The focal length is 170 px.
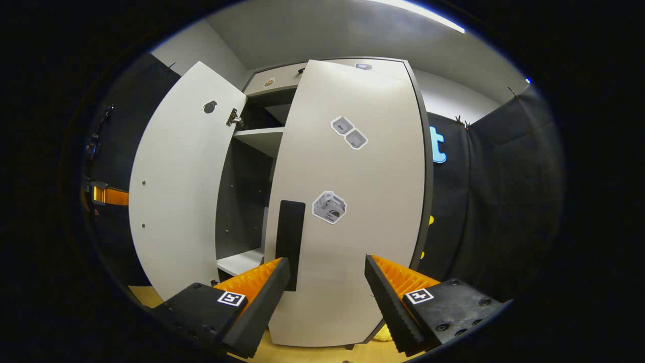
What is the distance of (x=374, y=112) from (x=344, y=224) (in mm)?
252

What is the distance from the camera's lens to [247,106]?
0.450 m

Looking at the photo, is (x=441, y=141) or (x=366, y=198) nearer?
(x=366, y=198)

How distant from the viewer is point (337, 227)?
0.263m

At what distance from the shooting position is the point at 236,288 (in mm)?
75

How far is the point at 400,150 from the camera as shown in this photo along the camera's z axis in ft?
0.891

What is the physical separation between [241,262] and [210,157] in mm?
386

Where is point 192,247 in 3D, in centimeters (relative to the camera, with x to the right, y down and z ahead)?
(-33.4, 18.8, 28.0)

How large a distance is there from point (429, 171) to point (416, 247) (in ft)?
0.529

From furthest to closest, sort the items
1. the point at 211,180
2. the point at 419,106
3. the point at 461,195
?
the point at 461,195
the point at 211,180
the point at 419,106

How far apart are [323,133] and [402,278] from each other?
0.898ft

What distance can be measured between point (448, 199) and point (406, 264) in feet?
2.620

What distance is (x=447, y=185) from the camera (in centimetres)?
77.2

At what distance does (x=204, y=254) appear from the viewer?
316 millimetres

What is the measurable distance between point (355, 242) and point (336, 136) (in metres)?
0.215

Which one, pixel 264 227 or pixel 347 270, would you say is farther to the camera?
pixel 264 227

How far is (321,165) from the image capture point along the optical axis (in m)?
0.279

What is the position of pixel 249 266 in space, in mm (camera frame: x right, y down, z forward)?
(-234, 307, 415)

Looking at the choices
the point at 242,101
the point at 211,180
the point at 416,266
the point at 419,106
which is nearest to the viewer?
the point at 416,266

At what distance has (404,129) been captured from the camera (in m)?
0.277

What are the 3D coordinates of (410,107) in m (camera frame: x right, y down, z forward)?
(0.193, -0.187, 0.285)

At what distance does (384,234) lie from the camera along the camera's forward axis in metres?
0.252

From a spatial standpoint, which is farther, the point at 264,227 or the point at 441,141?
the point at 441,141
